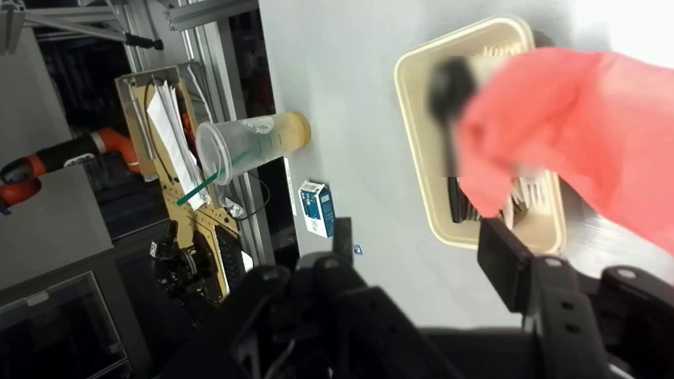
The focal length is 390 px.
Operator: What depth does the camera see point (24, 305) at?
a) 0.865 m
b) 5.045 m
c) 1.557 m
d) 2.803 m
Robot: d
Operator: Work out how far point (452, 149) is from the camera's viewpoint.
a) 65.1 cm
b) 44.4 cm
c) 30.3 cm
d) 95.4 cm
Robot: b
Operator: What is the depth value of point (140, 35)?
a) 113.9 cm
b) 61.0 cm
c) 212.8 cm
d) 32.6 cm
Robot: a
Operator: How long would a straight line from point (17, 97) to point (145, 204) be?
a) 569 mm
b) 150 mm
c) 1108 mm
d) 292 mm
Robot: c
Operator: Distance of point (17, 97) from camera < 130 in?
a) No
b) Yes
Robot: b
